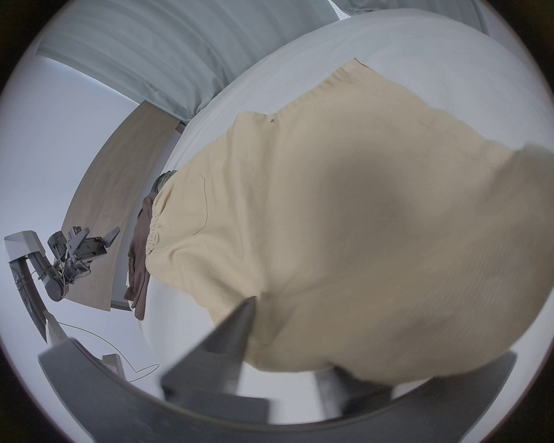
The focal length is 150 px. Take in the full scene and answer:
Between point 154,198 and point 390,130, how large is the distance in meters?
0.61

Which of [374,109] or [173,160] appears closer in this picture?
[374,109]

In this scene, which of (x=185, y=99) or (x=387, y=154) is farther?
(x=185, y=99)

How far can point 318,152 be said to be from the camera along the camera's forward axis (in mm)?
124

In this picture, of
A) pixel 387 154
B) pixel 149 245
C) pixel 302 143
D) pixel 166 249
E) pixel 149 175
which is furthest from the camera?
pixel 149 175

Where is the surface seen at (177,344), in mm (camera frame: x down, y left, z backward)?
(189, 153, -164)

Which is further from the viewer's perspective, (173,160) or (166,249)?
(173,160)

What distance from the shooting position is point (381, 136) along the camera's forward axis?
9.2cm

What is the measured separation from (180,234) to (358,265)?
0.760 ft

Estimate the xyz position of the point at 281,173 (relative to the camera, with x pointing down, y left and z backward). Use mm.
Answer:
(-46, -5, -139)

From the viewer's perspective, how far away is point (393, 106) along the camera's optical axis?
8.9 centimetres

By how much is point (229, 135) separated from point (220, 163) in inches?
1.66

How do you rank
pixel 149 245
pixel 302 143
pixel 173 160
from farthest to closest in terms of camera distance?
pixel 173 160 > pixel 149 245 > pixel 302 143

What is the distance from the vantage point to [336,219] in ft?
0.32

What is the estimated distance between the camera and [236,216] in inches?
4.92

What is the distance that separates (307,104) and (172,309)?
368 millimetres

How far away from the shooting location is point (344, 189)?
0.328 feet

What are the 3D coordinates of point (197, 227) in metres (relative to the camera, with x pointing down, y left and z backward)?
(0.008, 0.104, -0.184)

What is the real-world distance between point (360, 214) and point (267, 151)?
113 mm

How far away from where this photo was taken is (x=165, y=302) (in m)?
0.23

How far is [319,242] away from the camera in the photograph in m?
0.09

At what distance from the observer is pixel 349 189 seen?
0.321 ft

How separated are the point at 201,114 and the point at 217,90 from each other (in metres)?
0.25
